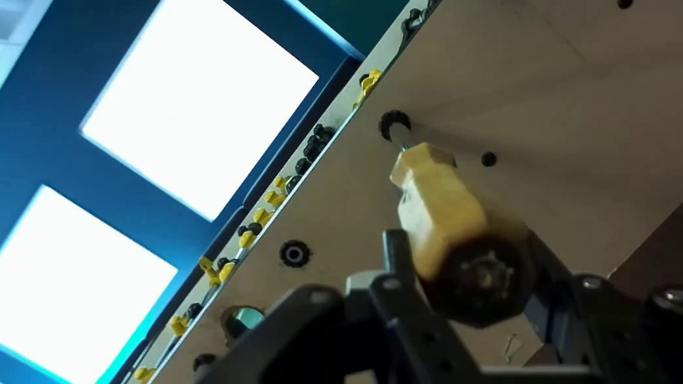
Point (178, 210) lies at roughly 339.1 centimeters from the camera.
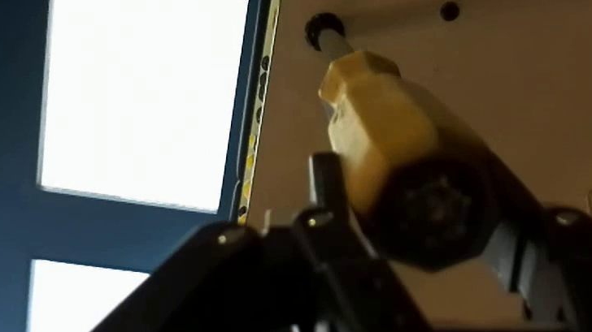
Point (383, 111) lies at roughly 16.5 centimeters from the camera.
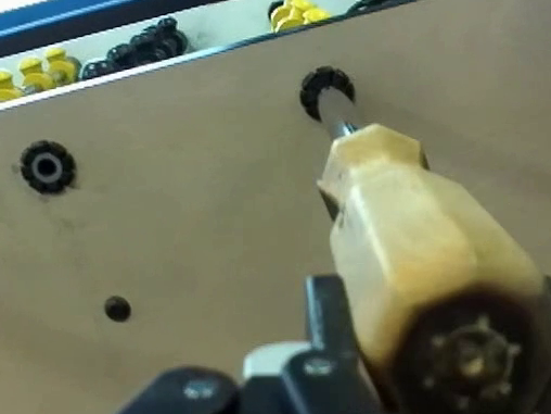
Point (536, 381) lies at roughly 13.3 centimeters from the camera.
